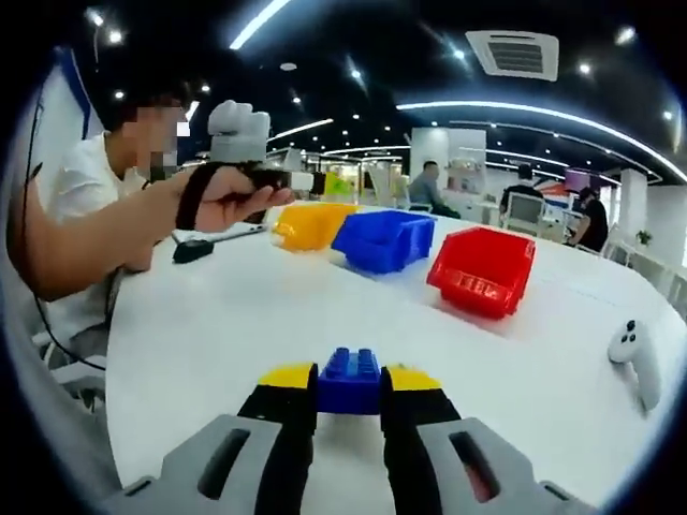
### Tell me the distance from the viewpoint to point column 433, row 323.
~21.9 cm.

### What is the true 3D distance from the yellow bin near column 308, row 223 to the blue toy block near column 350, row 380?
~37.1 cm.

### Give the depth of the blue toy block near column 350, row 380 relative to the camera.
~9.3 cm.

### Along the viewing direction, how far away is the white tabletop near column 214, row 323?
~20.2 cm.

### Checking: how far is the yellow bin near column 308, row 223 from my camera right now?
~43.3 cm.

### Estimate depth: point column 485, row 417.
~10.4 cm.

